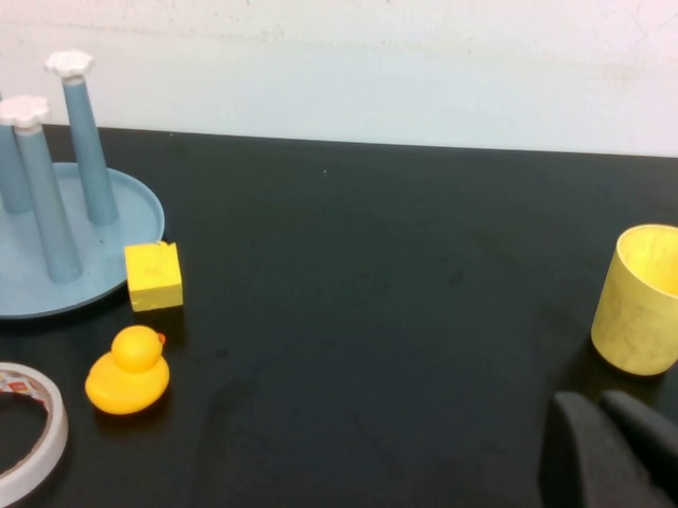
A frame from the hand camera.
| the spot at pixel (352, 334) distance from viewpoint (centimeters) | 37.4 |
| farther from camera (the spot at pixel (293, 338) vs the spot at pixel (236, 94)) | spot at pixel (236, 94) |
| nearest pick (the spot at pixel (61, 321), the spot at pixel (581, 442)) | spot at pixel (581, 442) |
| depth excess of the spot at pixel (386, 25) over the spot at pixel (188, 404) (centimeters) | 14.3 |
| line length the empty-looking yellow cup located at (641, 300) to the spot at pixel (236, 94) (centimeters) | 32.3 |
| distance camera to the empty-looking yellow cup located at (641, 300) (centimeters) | 34.4 |
